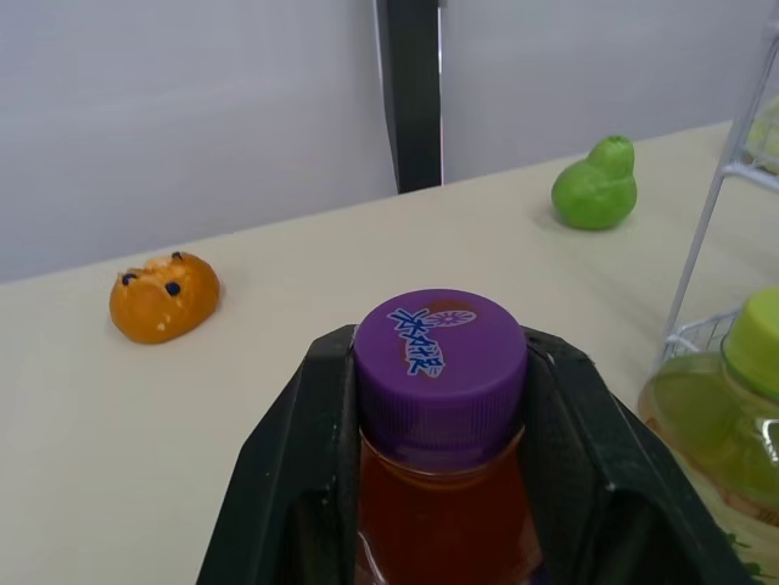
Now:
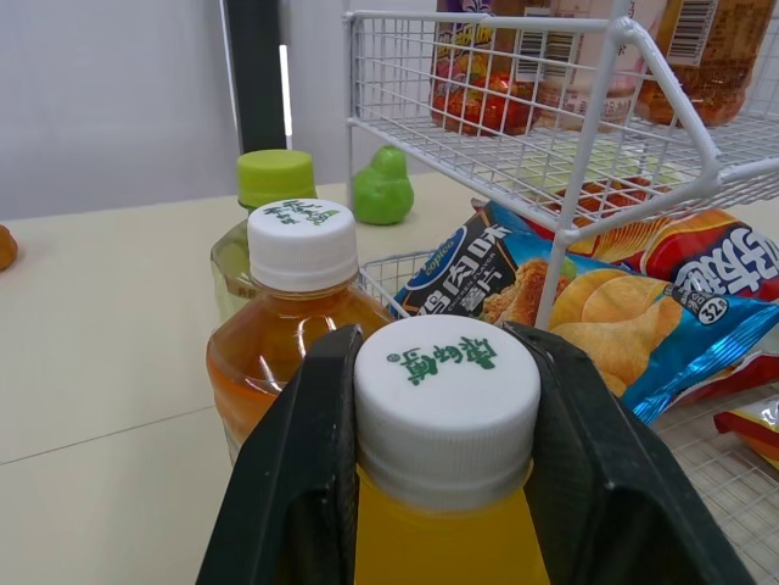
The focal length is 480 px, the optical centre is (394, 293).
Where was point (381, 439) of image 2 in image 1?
on the gripper
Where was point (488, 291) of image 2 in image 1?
out of view
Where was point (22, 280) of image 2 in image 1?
[236, 325]
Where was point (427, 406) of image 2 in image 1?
moved
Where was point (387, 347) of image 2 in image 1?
moved
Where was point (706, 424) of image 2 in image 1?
out of view
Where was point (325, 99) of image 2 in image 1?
[487, 68]
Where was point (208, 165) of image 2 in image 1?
[361, 153]
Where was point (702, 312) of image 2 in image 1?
out of view
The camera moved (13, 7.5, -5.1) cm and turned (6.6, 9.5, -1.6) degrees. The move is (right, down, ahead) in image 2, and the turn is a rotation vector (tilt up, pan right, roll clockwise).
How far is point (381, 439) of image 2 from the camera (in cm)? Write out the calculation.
In image 1: it moves with the camera, so can't triangulate
Depth by eye ≈ 7.3 cm
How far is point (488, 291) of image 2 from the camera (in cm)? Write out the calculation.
In image 1: out of view, so can't triangulate
Depth by eye ≈ 23.9 cm
